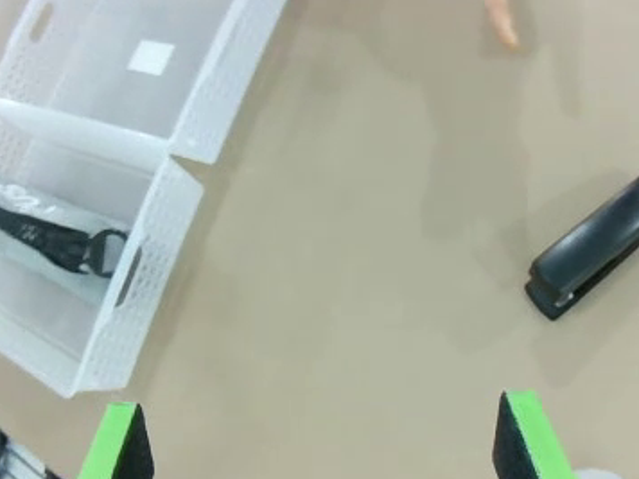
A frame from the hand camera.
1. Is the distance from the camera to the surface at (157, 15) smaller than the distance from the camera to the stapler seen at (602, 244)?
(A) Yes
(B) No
B
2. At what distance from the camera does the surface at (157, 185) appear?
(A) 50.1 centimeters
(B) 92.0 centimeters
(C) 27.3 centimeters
A
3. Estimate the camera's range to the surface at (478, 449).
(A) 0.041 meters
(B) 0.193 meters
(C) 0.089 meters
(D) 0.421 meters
D
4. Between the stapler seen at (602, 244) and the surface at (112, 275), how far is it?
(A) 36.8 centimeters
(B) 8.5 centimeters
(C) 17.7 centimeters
A
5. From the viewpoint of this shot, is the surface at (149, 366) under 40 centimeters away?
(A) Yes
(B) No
B
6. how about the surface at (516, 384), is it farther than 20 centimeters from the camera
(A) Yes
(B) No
A
